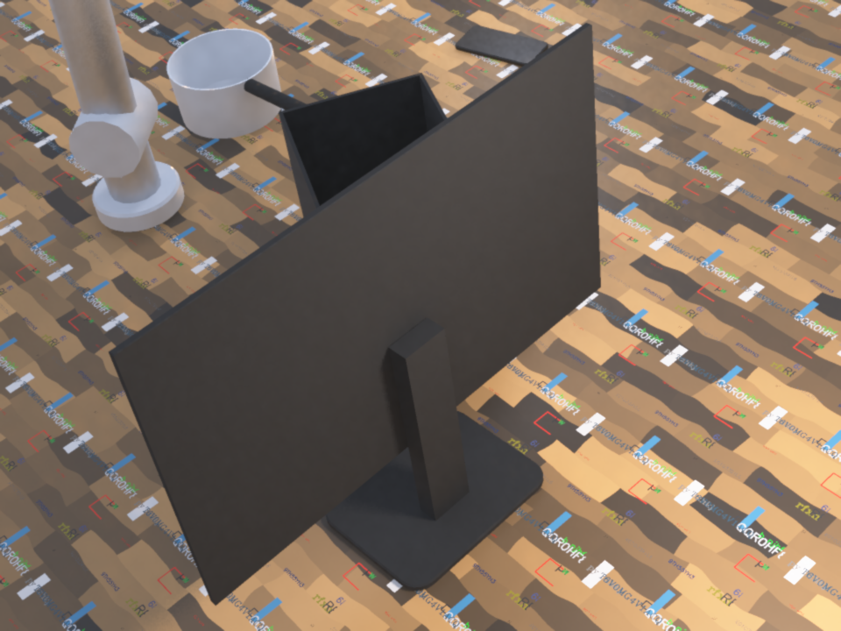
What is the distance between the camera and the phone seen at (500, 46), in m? 2.18 m
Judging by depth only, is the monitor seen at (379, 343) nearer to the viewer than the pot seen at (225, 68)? yes
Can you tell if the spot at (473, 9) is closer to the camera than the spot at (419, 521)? no
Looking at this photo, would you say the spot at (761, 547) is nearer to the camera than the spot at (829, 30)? yes
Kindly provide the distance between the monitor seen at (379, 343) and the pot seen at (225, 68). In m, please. 1.02 m
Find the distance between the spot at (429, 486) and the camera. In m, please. 1.47 m
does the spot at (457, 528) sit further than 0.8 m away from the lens yes
